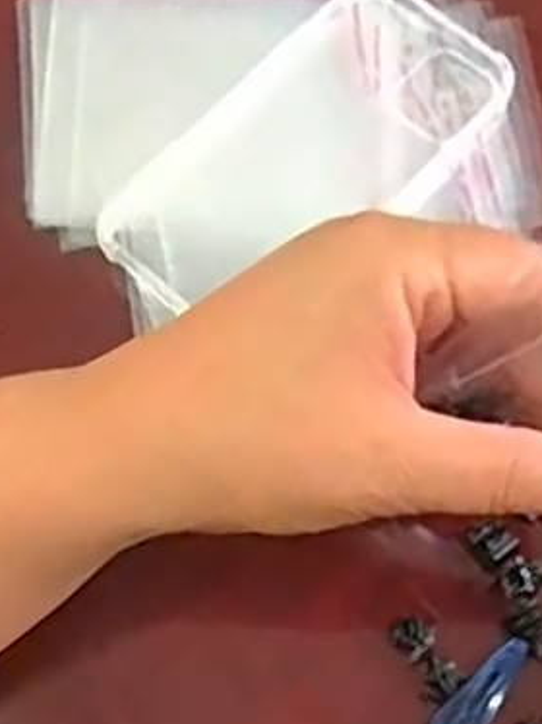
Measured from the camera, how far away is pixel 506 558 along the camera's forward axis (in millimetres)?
326

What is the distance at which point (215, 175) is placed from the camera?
373 mm

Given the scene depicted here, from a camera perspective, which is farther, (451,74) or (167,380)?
(451,74)

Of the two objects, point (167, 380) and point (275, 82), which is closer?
point (167, 380)

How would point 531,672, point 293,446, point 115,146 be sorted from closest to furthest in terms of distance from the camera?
1. point 293,446
2. point 531,672
3. point 115,146

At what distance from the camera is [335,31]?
39.0 cm

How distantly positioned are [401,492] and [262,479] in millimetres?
32

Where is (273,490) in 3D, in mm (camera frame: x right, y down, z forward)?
(1, 29, 259)

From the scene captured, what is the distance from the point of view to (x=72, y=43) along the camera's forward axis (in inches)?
15.31

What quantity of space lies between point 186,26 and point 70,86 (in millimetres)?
42

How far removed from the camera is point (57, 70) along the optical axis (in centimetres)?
38.5

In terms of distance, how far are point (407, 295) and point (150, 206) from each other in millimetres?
129

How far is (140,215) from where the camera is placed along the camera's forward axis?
0.368m

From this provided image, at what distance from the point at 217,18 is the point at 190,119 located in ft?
0.125

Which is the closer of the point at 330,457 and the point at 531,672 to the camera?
the point at 330,457

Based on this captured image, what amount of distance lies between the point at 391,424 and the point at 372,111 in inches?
6.26

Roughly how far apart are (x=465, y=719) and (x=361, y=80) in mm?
205

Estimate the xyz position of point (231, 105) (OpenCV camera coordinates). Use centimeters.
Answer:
(-1.2, -8.0, 37.7)

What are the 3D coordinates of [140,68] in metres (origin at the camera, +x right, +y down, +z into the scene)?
(-0.042, -0.093, 0.382)

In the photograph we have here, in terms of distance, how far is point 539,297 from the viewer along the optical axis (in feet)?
0.893

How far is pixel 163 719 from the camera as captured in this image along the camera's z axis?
330 millimetres

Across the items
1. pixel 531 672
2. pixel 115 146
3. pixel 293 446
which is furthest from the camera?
pixel 115 146

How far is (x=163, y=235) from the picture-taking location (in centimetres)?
37.1
